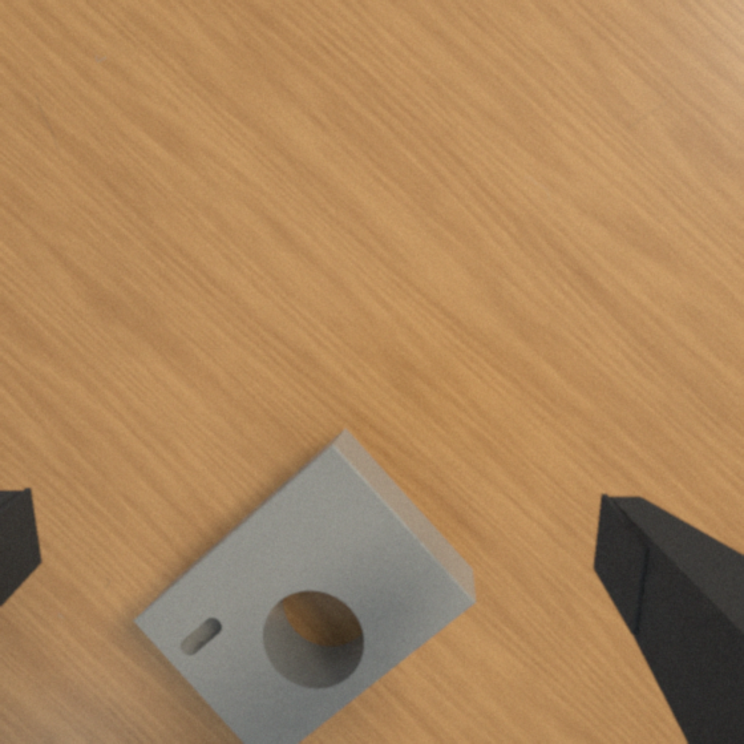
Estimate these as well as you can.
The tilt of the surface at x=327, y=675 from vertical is 0 deg.
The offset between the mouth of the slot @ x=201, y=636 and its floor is 0.7 cm.
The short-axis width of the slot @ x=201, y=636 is 0.5 cm.
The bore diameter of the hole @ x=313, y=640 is 2.7 cm.
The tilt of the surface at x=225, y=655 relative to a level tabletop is 0 deg.
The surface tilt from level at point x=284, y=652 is 90 deg.
